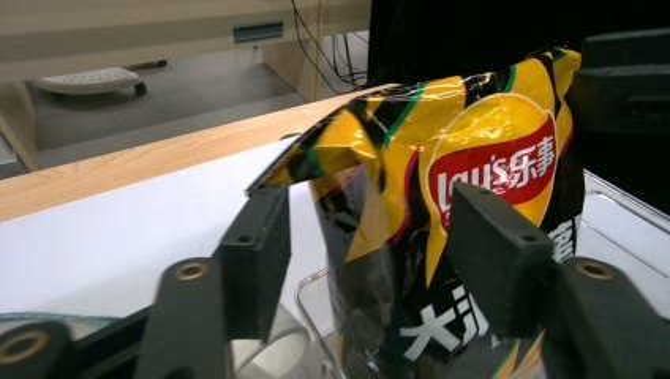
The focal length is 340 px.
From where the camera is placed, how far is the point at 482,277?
3.30 inches

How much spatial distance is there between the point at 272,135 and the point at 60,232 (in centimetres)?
24.3

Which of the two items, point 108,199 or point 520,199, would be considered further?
point 108,199

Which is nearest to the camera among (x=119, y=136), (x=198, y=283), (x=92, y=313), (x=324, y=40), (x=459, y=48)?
(x=198, y=283)

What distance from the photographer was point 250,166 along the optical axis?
1.212 feet

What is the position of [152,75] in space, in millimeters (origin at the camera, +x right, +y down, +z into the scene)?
(-961, -604, 1790)

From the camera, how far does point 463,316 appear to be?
143mm

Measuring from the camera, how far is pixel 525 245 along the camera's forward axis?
0.229 ft

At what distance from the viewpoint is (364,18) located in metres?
1.55

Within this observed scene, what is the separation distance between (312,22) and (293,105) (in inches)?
15.25

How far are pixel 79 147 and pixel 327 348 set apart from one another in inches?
58.68

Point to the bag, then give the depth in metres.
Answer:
(443,174), 0.123 metres

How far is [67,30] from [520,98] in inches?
52.82

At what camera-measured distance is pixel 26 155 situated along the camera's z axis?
1154mm

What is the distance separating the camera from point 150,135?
140.3 cm

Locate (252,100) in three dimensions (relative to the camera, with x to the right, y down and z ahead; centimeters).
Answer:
(-40.7, -43.8, 167.4)

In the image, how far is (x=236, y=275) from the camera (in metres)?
0.07

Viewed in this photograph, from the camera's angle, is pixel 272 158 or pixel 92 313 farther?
pixel 272 158
